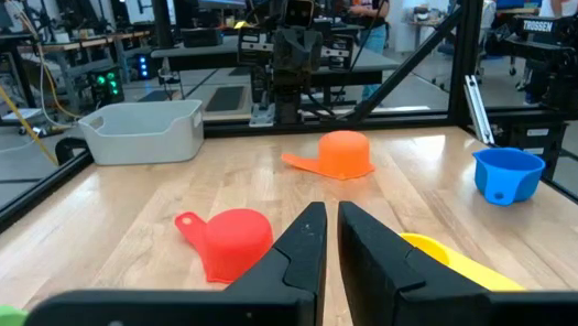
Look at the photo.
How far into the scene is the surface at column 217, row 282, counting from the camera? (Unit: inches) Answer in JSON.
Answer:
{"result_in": 13.5}
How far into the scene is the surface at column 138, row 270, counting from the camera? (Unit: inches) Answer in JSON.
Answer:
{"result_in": 14.3}
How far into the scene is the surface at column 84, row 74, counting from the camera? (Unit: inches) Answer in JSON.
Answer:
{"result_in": 177.7}
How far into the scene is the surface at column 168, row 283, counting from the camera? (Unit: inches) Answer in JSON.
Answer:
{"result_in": 13.5}
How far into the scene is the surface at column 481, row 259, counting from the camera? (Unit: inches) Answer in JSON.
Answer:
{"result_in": 13.8}
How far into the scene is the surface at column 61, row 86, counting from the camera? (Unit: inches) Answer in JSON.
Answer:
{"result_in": 168.3}
